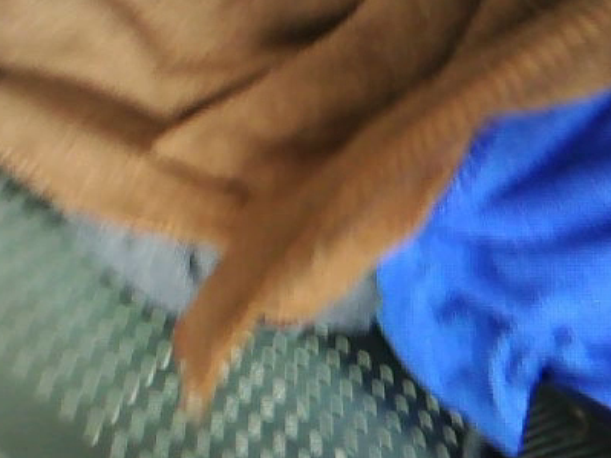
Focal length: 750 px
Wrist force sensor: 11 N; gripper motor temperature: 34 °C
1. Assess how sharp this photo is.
Blurry, with soft detail
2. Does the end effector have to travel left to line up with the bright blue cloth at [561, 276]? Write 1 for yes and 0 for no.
0
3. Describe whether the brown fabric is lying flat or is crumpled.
The brown fabric is crumpled, with several folds in it.
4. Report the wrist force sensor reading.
The wrist force sensor reads 11 N.
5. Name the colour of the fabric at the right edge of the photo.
Bright blue
